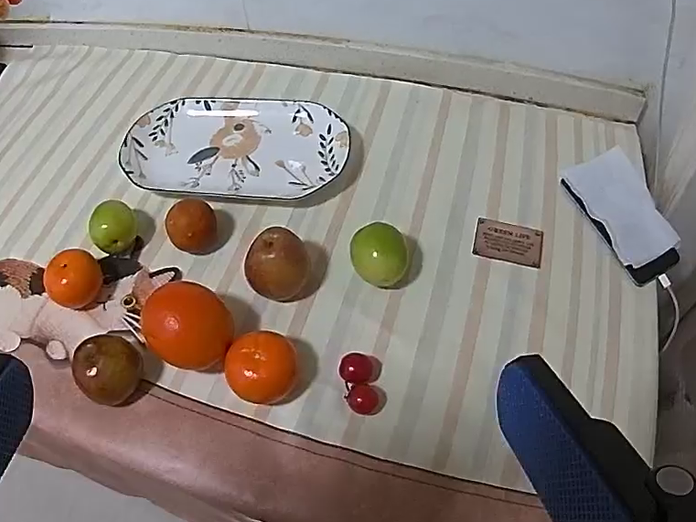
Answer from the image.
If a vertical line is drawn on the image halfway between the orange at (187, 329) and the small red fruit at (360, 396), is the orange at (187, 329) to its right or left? left
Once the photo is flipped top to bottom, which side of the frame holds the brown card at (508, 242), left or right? right
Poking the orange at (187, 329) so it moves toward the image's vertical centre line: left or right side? left
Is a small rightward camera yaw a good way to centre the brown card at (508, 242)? yes
